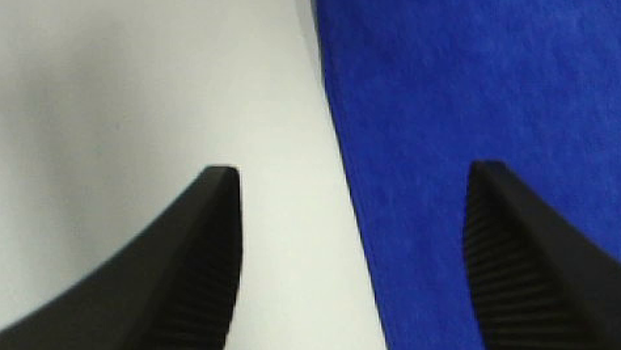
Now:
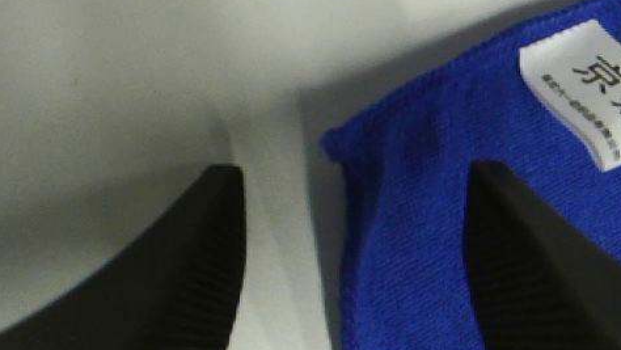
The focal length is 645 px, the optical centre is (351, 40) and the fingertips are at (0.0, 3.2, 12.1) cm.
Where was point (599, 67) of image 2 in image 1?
out of view
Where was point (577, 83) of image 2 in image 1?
out of view
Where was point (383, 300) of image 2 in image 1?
[349, 1]
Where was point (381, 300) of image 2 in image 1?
[348, 1]
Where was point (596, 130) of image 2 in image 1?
out of view
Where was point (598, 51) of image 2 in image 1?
out of view
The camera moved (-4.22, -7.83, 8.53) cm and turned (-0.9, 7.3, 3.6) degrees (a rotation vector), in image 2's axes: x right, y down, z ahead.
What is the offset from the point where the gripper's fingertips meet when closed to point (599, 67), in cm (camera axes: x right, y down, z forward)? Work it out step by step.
In image 1: out of view, so can't triangulate
Depth by eye ≈ 15.2 cm
Right of the camera = (x - centre x) × depth / focal length = (599 - 351) × 15.2 / 645 = 5.8 cm
Down from the camera = (y - centre y) × depth / focal length = (67 - 40) × 15.2 / 645 = 0.6 cm
From the fingertips = (right, down, depth) - fingertips = (5.8, 0.6, 15.2) - (0.0, 3.2, 12.1) = (5.8, -2.6, 3.1) cm
Between the fingers? no
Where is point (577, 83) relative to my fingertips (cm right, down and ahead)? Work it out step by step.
In image 1: out of view, so can't triangulate
Depth by eye ≈ 15.1 cm
Right of the camera = (x - centre x) × depth / focal length = (577 - 351) × 15.1 / 645 = 5.3 cm
Down from the camera = (y - centre y) × depth / focal length = (83 - 40) × 15.1 / 645 = 1.0 cm
From the fingertips = (right, down, depth) - fingertips = (5.3, 1.0, 15.1) - (0.0, 3.2, 12.1) = (5.3, -2.2, 3.0) cm
Between the fingers? no
